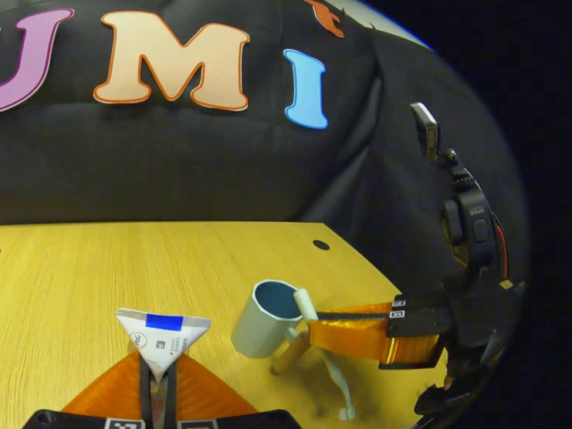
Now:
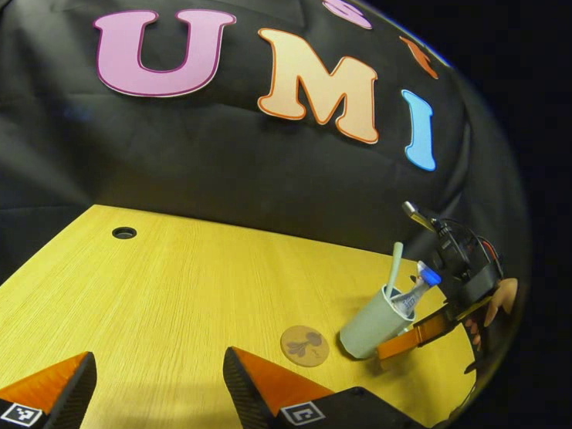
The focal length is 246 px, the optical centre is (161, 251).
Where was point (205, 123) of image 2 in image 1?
[42, 127]
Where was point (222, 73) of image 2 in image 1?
[56, 72]
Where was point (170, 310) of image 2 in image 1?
[18, 327]
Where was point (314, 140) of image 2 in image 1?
[167, 118]
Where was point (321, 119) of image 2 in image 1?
[171, 95]
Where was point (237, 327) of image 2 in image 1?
[81, 337]
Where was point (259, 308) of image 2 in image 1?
[109, 312]
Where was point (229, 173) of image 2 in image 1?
[76, 172]
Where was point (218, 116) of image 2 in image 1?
[54, 117]
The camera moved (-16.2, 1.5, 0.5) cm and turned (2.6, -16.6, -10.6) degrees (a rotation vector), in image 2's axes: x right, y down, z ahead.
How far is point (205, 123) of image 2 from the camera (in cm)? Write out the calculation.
Match in image 1: (42, 127)
Lens distortion: too large to triangulate
Depth by eye: about 47.4 cm
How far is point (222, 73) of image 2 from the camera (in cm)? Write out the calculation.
Match in image 1: (56, 72)
Lens distortion: too large to triangulate
Depth by eye: about 38.7 cm
